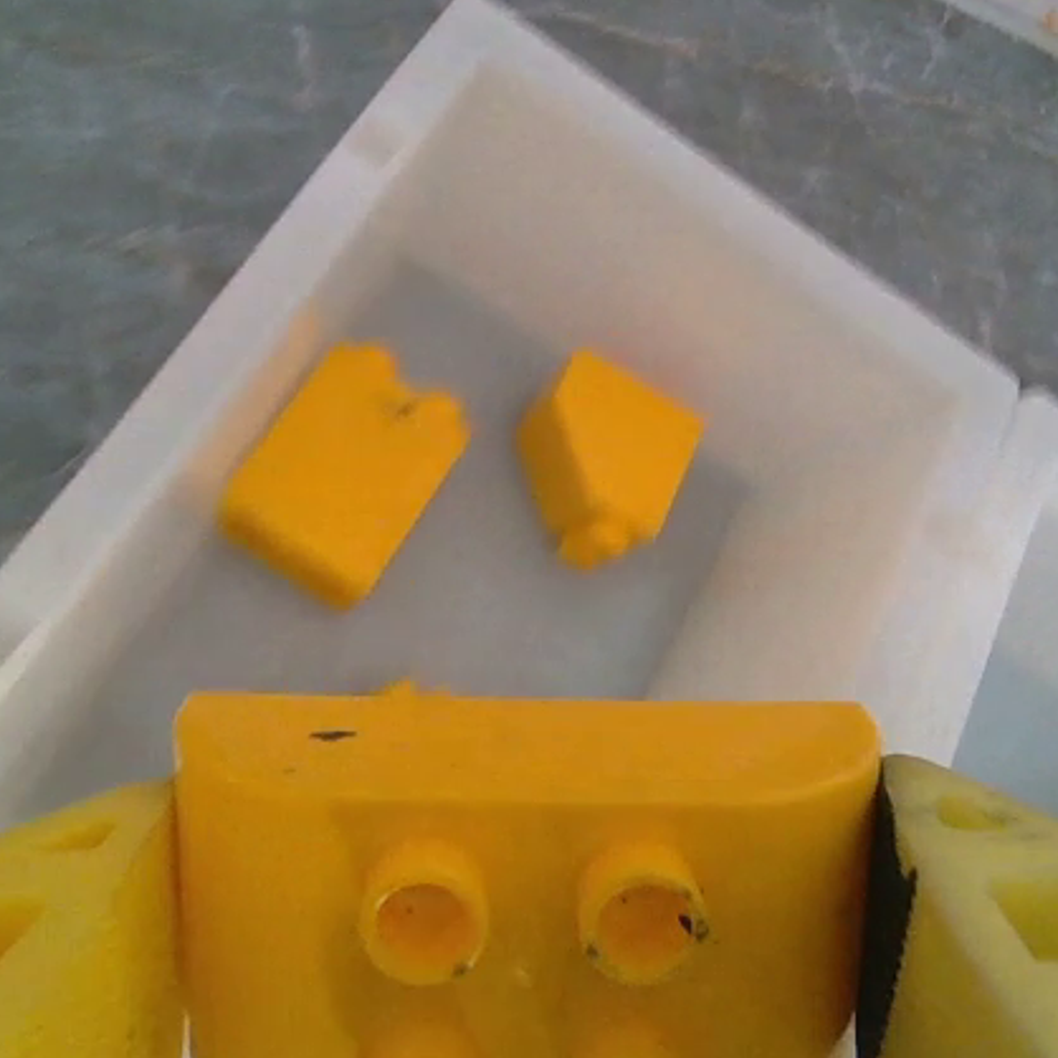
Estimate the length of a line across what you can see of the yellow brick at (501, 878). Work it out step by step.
Actual span ≈ 5.5 cm
Edge pixels: (180, 878), (861, 878)
Apparent span = 861 - 180 = 681 px
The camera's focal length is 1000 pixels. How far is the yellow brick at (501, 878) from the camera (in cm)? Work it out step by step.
Distance from the camera = focal length × actual span / apparent span = 1000 × 5.5 / 681 = 8.1 cm
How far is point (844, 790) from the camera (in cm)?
7.9
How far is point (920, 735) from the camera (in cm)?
15.4
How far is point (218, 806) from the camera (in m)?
0.078
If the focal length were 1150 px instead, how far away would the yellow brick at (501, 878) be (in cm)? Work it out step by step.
Distance from the camera = focal length × actual span / apparent span = 1150 × 5.5 / 681 = 9.3 cm
